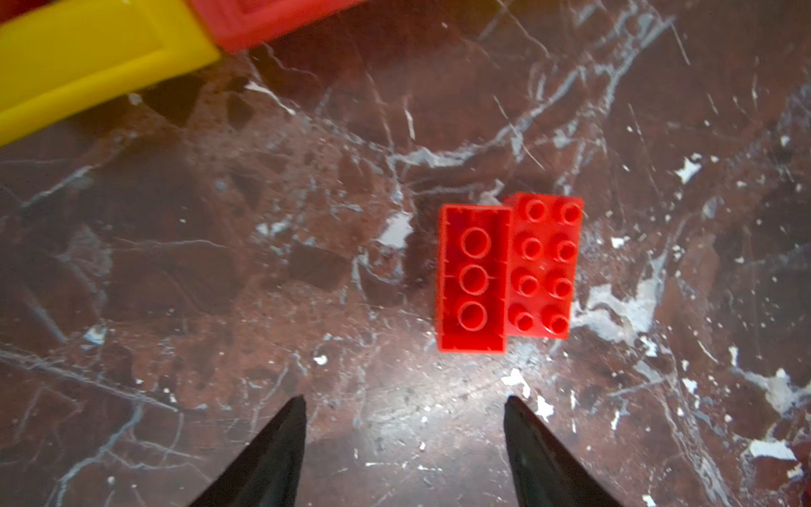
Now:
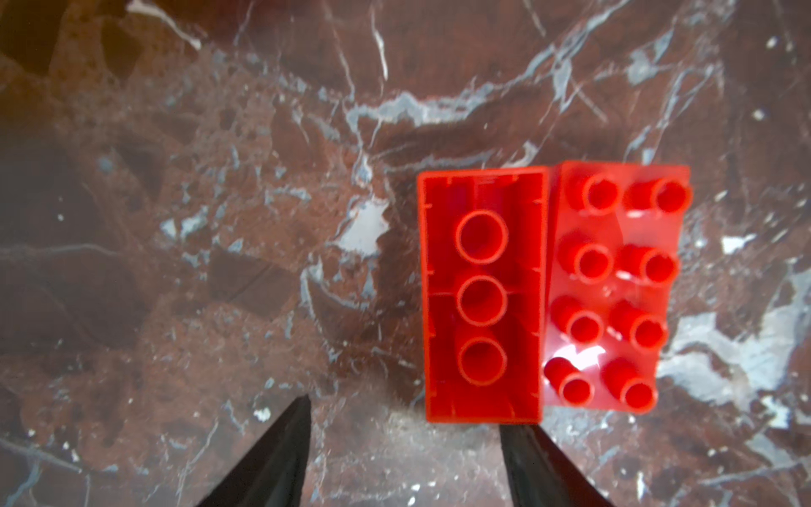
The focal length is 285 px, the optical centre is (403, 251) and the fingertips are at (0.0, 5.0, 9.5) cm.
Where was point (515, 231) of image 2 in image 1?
[494, 240]
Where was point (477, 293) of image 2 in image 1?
[471, 275]
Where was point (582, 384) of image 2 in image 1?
[528, 319]
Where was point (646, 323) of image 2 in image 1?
[562, 283]
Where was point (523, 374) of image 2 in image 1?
[495, 323]
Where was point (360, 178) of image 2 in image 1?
[395, 199]
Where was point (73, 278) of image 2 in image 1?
[187, 263]
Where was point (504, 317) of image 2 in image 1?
[486, 290]
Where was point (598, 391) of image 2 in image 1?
[537, 322]
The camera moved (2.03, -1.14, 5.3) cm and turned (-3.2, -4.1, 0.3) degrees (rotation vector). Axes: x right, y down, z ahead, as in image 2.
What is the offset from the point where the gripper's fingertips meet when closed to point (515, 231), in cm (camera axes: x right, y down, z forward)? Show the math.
Same point in image 1: (494, 240)
Lens distortion: small
With the camera's turn undone = (494, 240) rotated by (3.2, 4.1, -0.3) degrees = (517, 223)
Shift in y = 223 − 231 = -8 px, too small to triangulate
Estimated depth ≈ 7.7 cm
Right of the camera = (x − centre x) × depth ÷ focal length = (515 − 403) × 7.7 ÷ 285 = 3.0 cm
Down from the camera = (y − centre y) × depth ÷ focal length = (231 − 251) × 7.7 ÷ 285 = -0.5 cm
From the fingertips = (right, down, depth) − fingertips = (3.0, -0.5, 7.7) − (0.0, 5.0, 9.5) = (3.0, -5.5, -1.8) cm
Would closing now pinch that exact spot? no
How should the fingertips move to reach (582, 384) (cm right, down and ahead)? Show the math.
Same point in image 1: (528, 319)
Lens distortion: small
With the camera's turn undone = (528, 319) rotated by (3.2, 4.1, -0.3) degrees = (552, 304)
Shift in y = 304 − 384 = -80 px
Pixels from centre = 304 − 251 = 53 px
Depth = (focal length × move down − pixels from centre × move ahead) ÷ shift = (285 × (-1.14) − 53 × 5.3) ÷ (-80) = (-324.9 − 280.9) ÷ (-80) = -605.8 ÷ (-80) = 7.6 cm
Right of the camera ≈ 4.8 cm
Down from the camera ≈ 3.3 cm
From the fingertips = (right, down, depth) − fingertips = (4.8, 3.3, 7.6) − (0.0, 5.0, 9.5) = (4.8, -1.7, -1.9) cm
Would closing now pinch that exact spot? no
